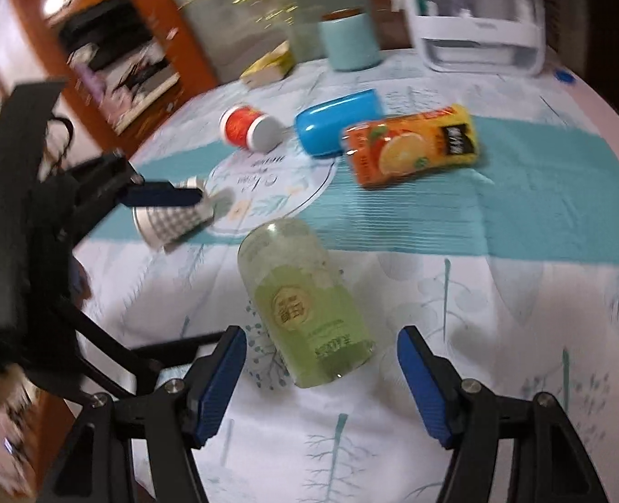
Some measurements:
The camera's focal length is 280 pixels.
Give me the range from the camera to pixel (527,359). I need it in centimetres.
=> The depth of pixel (527,359) is 13.6 cm.
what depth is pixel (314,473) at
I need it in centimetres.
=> Pixel (314,473) sits 14.2 cm from the camera.
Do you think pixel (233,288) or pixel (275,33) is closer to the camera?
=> In this photo, of pixel (233,288) and pixel (275,33), the one closer to the camera is pixel (233,288).
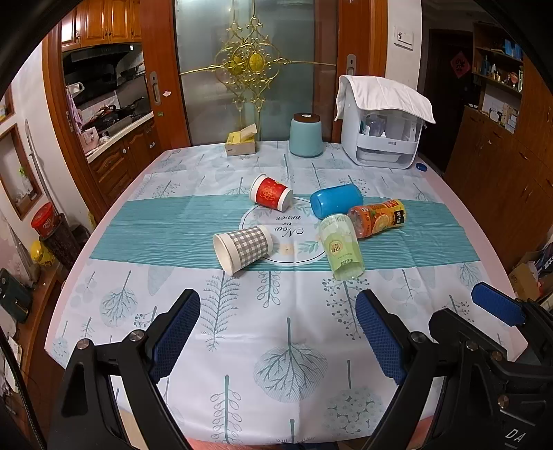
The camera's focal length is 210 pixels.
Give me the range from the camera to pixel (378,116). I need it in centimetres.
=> The depth of pixel (378,116) is 52.2 cm.
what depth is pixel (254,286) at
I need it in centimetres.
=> Pixel (254,286) sits 34.4 cm from the camera.
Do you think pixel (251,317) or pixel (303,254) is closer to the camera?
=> In this photo, of pixel (251,317) and pixel (303,254), the one closer to the camera is pixel (251,317).
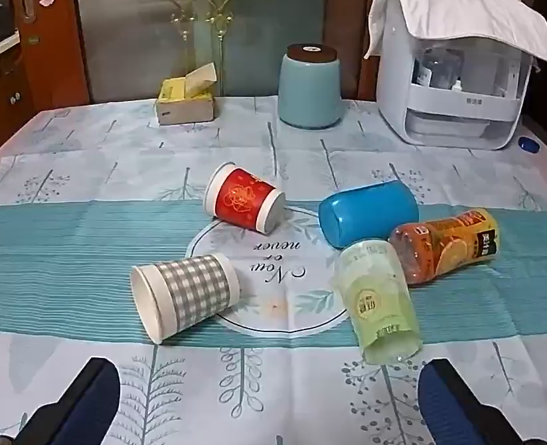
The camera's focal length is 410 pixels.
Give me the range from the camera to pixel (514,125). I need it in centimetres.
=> The depth of pixel (514,125) is 65.9 cm.
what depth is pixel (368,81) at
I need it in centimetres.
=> Pixel (368,81) sits 83.4 cm from the camera.
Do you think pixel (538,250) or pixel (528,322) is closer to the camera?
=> In this photo, of pixel (538,250) and pixel (528,322), the one closer to the camera is pixel (528,322).
